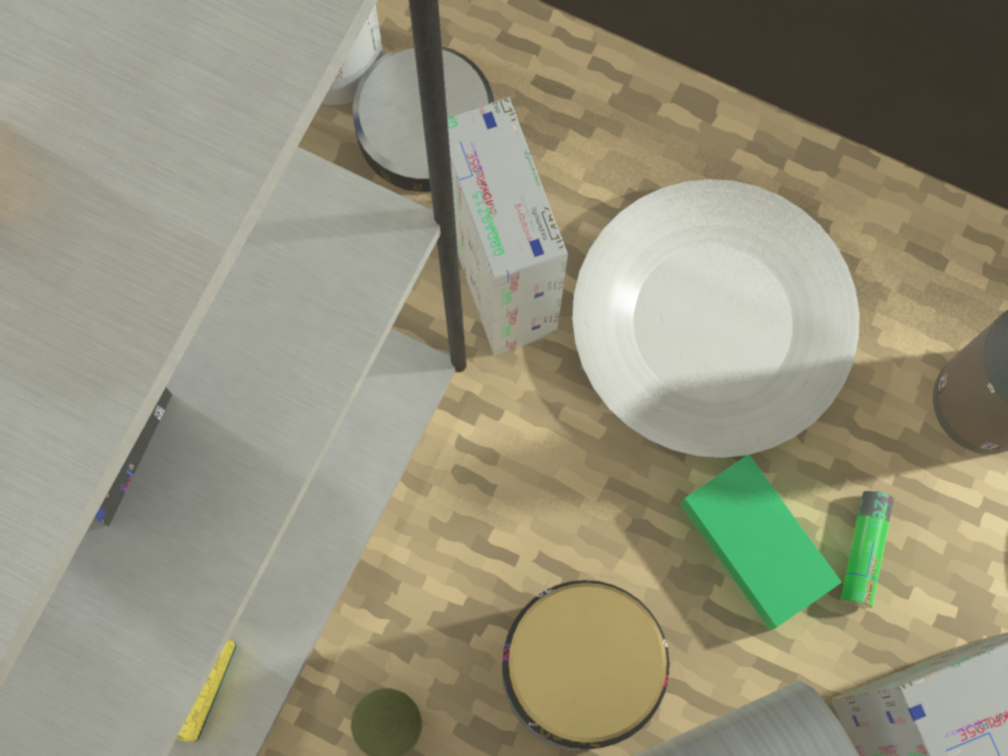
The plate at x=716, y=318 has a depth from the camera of 103.6cm.
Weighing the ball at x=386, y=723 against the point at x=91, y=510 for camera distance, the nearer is the point at x=91, y=510.
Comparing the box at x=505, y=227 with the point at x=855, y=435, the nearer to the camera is the box at x=505, y=227.
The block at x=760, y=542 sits 98.5cm from the camera.
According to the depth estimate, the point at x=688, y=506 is 99.6cm from the camera.
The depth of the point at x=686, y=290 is 103.9cm.
